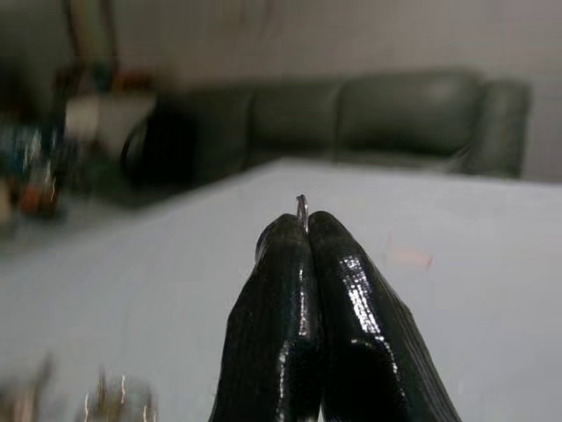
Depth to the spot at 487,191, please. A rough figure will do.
roughly 79 cm

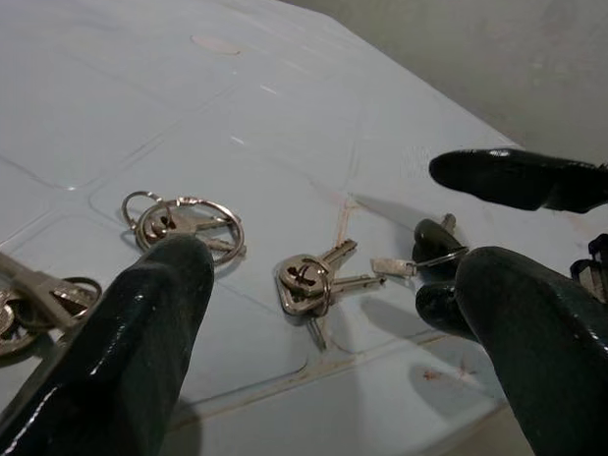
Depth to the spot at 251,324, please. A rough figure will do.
roughly 15 cm

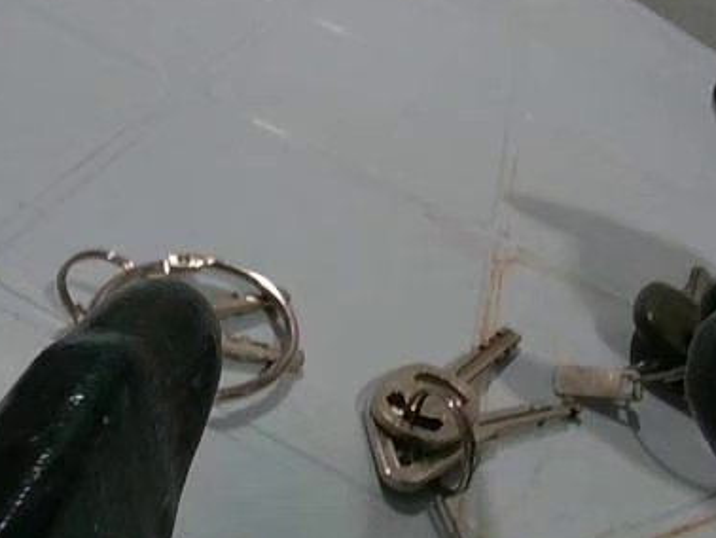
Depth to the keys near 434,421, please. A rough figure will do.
roughly 16 cm

